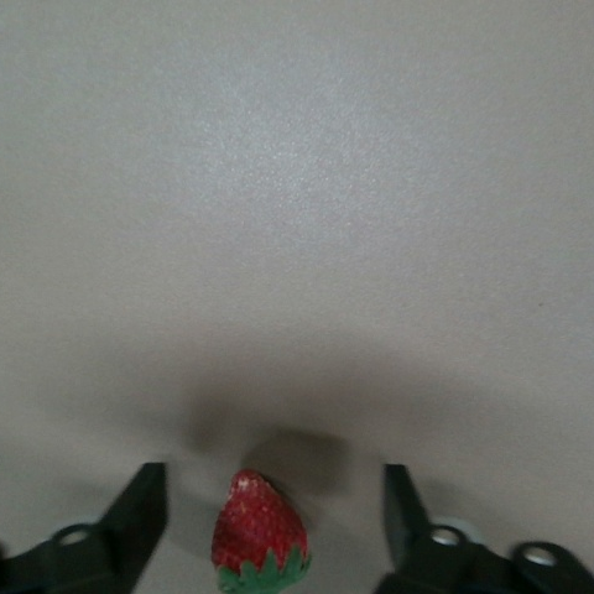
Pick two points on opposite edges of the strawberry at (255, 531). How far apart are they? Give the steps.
Real size: about 2.8 cm
Opposite edges: (214, 531), (305, 531)
Apparent size = 305 - 214 = 91 px
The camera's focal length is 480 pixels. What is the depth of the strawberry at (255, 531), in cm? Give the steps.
Distance from the camera = focal length * real size / apparent size = 480 * 2.8 / 91 = 14.8 cm
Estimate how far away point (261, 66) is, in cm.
15.5
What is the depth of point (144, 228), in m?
0.158
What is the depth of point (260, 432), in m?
0.162
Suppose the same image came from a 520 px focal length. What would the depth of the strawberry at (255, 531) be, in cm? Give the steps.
Distance from the camera = focal length * real size / apparent size = 520 * 2.8 / 91 = 16.0 cm
